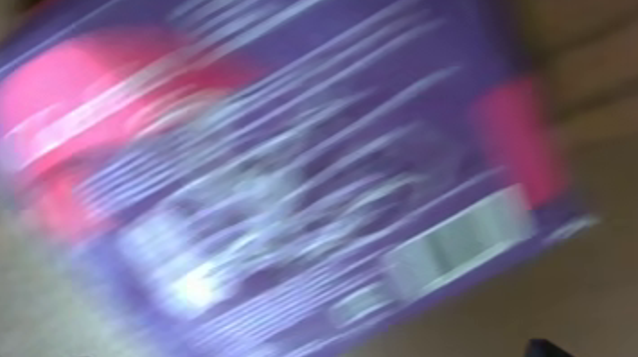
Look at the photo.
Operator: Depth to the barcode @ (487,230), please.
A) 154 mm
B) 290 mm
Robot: A) 154 mm
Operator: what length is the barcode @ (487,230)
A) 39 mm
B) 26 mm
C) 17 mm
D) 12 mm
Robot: A) 39 mm
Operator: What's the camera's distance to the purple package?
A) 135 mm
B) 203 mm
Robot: A) 135 mm
